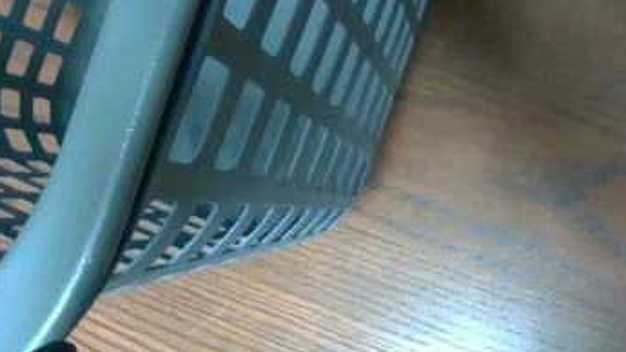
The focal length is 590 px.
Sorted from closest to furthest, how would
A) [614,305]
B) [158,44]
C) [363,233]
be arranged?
[158,44] < [614,305] < [363,233]

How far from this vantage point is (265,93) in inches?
6.81

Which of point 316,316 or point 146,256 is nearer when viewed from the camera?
point 146,256

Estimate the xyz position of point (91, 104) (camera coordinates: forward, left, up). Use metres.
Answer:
(0.109, 0.039, 0.013)

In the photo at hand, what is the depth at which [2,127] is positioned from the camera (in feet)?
1.190

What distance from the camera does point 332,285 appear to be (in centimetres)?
36.4

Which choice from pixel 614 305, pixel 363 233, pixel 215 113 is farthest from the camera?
pixel 363 233

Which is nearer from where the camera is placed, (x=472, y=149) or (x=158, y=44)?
(x=158, y=44)

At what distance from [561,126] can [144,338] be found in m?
0.298

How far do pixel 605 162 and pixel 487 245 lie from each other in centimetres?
8.2

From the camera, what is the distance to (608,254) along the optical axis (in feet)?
1.027

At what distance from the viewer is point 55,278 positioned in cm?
11.1

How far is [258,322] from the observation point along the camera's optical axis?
0.377 metres

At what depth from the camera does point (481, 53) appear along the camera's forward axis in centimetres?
34.9

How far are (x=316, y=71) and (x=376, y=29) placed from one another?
6.7 cm

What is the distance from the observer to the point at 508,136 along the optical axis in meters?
0.338

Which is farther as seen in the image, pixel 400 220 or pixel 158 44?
pixel 400 220

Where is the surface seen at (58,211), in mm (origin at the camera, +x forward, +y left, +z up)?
(111, 45, -6)

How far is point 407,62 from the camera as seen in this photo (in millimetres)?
346

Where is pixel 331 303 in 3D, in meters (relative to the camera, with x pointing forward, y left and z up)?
(0.363, -0.012, -0.078)

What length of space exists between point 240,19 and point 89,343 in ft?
1.105

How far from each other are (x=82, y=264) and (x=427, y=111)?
27.6cm

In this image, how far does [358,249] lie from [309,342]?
64 millimetres
